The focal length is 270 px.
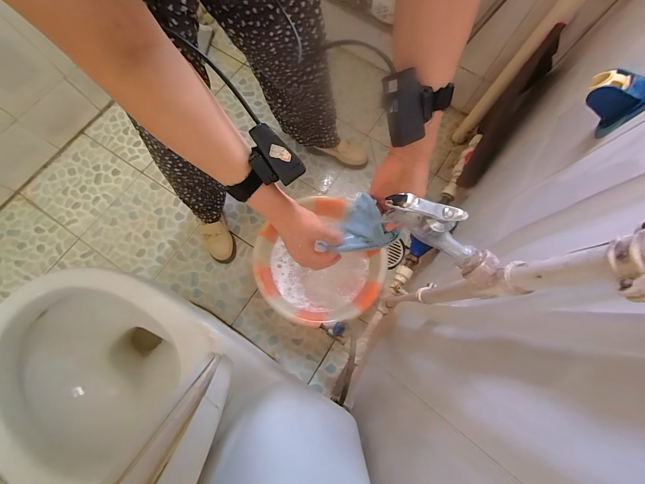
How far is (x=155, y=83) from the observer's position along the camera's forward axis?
24.1cm

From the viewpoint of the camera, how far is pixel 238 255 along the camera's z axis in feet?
3.031

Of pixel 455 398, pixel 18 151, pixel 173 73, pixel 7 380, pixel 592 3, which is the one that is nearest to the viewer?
pixel 173 73

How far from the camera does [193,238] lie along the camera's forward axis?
0.941 m

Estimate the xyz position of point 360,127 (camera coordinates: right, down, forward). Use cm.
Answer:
(15.1, -46.1, 109.6)

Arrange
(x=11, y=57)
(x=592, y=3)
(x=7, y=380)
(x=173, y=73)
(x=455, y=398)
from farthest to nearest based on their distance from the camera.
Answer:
1. (x=11, y=57)
2. (x=592, y=3)
3. (x=7, y=380)
4. (x=455, y=398)
5. (x=173, y=73)

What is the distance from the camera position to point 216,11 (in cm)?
53.2

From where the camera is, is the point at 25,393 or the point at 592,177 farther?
the point at 25,393

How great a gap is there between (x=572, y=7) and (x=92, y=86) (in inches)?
56.93

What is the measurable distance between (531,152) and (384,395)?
572mm

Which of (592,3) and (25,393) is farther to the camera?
(592,3)

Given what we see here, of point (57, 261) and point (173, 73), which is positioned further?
point (57, 261)

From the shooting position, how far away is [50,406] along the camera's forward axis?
526mm

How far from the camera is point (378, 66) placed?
1.104 metres

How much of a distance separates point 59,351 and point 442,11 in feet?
2.766

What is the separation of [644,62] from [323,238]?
1.687 ft

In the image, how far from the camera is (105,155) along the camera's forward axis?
1.030 meters

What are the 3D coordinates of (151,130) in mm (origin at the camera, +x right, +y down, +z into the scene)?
(-170, -110, 271)

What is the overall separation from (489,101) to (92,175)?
1.393 m

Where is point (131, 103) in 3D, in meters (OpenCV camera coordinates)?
(-0.174, -0.126, 0.248)

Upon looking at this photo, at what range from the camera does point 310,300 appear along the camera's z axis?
2.812 feet

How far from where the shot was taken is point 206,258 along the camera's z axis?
91.8 centimetres

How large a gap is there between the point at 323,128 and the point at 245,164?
2.086 ft
